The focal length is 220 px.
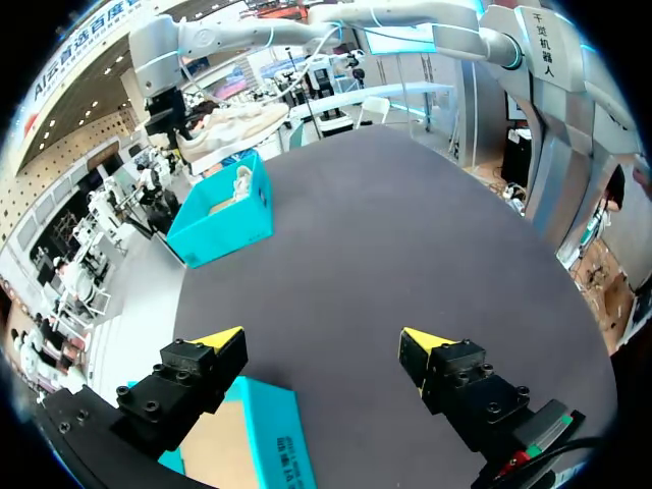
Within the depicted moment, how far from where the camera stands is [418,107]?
310.0 cm

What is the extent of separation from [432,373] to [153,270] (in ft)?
4.429

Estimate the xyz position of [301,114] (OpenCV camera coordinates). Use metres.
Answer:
(-0.217, -1.286, 1.758)

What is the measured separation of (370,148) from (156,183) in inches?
229.89

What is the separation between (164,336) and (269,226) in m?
0.873

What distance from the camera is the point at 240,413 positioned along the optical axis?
28.1 centimetres

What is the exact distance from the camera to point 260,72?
12.882 ft

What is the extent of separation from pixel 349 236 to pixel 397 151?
48.4 centimetres

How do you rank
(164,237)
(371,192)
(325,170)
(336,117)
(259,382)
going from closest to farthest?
(259,382)
(371,192)
(325,170)
(164,237)
(336,117)

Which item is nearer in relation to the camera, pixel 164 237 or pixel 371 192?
pixel 371 192

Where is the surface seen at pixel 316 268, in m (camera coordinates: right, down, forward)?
(-0.017, 0.041, 0.471)

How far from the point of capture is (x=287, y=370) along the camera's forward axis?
33.2 centimetres

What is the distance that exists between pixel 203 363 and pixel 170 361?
0.049ft

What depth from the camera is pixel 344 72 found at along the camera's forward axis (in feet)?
12.535

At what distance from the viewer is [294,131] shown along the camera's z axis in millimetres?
1161

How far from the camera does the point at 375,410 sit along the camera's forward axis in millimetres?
252

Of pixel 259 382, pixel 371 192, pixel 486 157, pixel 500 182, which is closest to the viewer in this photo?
pixel 259 382

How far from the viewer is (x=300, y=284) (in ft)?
1.487

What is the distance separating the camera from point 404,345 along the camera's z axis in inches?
3.98

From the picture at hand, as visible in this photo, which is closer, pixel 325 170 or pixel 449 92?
pixel 325 170

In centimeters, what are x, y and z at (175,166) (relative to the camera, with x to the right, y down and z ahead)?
(-417.9, -234.6, 470.4)

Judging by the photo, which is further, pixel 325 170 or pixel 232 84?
pixel 232 84

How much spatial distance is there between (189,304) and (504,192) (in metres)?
2.328
